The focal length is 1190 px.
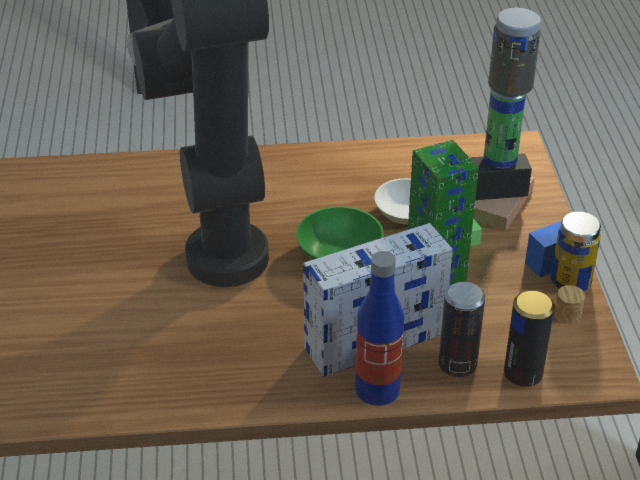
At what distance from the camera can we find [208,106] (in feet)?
5.081

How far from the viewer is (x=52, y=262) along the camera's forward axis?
179.9 centimetres

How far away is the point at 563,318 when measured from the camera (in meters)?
1.692

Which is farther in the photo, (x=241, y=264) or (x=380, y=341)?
(x=241, y=264)

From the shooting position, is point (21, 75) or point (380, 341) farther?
point (21, 75)

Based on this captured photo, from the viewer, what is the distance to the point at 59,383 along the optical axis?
160.7cm

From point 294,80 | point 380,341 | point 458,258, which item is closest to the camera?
point 380,341

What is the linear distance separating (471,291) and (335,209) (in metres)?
0.355

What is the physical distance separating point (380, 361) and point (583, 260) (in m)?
0.369

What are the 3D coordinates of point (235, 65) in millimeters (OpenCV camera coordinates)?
(-107, -220, 1499)

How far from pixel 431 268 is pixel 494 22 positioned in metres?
2.765

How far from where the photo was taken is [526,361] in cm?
156.5

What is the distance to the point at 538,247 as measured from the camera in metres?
1.749

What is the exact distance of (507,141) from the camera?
5.921 feet

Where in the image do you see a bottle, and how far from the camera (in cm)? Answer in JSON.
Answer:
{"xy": [380, 335], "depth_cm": 149.3}

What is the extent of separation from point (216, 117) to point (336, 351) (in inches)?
13.79

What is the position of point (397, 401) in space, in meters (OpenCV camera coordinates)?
(0.103, 0.215, 1.582)

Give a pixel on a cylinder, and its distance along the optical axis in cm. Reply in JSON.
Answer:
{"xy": [569, 304], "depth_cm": 167.2}

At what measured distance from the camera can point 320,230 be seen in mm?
1835
